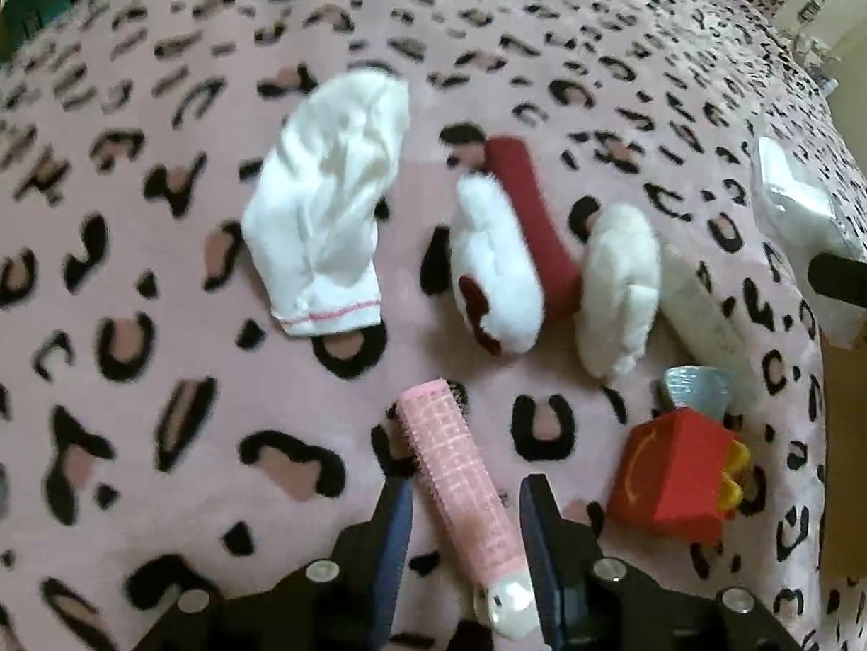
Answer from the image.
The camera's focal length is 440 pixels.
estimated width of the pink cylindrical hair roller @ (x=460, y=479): 25mm
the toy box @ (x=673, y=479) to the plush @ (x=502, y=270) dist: 111mm
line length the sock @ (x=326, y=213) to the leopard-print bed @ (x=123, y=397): 122mm
